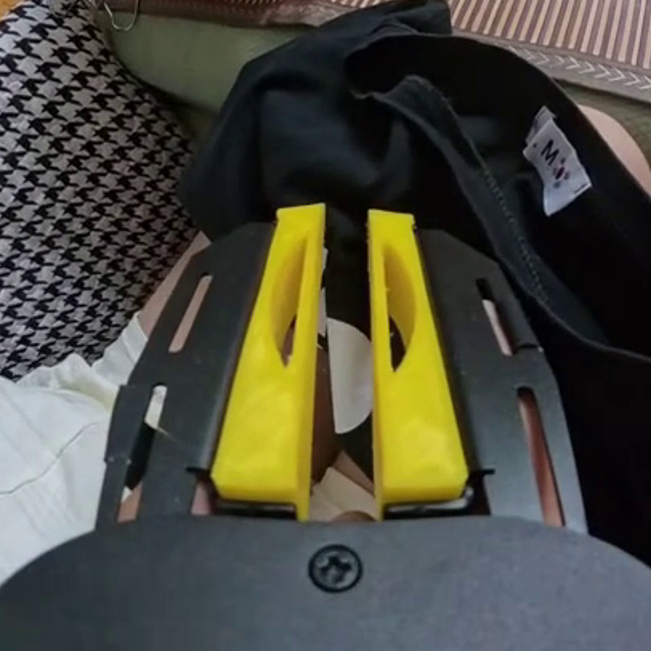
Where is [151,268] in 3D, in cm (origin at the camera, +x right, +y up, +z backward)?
(-33.2, 9.9, -81.8)

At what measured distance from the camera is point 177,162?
0.736 metres

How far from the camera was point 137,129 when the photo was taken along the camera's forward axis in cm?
64.1

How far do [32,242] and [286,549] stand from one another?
0.706 metres

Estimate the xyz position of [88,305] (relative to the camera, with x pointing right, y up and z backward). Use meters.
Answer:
(-0.408, 0.021, -0.724)

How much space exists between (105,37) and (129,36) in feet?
0.125

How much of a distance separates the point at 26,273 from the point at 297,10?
0.541 metres

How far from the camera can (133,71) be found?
597mm

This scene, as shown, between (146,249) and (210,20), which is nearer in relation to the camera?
(210,20)

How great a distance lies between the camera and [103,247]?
2.337 ft

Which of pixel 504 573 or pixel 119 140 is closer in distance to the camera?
pixel 504 573

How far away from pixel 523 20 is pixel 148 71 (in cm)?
54.2

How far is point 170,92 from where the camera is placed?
60.9cm

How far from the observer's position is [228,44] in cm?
49.4

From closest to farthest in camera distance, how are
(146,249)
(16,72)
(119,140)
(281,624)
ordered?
(281,624) < (16,72) < (119,140) < (146,249)

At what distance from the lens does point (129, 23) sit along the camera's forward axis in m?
0.547

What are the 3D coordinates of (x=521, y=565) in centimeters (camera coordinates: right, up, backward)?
(2.4, -3.2, -5.1)

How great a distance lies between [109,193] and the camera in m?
0.670

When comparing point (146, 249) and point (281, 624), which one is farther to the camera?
point (146, 249)

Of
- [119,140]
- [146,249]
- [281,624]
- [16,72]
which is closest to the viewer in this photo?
[281,624]

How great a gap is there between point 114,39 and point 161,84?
11.3cm

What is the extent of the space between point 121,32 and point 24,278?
40.5cm

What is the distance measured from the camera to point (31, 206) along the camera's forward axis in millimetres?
565
